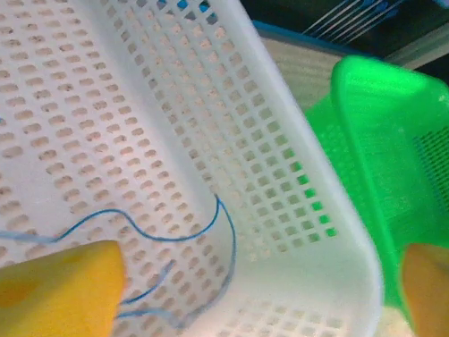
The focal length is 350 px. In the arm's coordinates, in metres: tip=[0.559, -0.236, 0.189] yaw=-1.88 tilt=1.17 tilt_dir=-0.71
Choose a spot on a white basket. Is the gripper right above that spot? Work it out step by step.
White basket: pixel (144, 105)
Spot straight below the gripper: (69, 299)
Gap right in the picture ≈ 0.015 m
Gap up in the picture ≈ 0.137 m
Picture right, in the arm's axes = (cos(yaw), sin(yaw)) = (cos(-1.88), sin(-1.88)) = (-0.304, -0.953)
Picture up, in the arm's axes = (-sin(yaw), cos(yaw)) = (0.953, -0.304)
Move = gap right × picture right + gap up × picture up = 0.015 × (-0.304, -0.953) + 0.137 × (0.953, -0.304) = (0.126, -0.056) m
Goal = tip + move = (0.559, -0.236) + (0.126, -0.056) = (0.685, -0.292) m
Distance to move = √(0.126² + (-0.056)²) = 0.138 m
Lined up (within 0.02 m)? 0.138 ≥ 0.02, so no
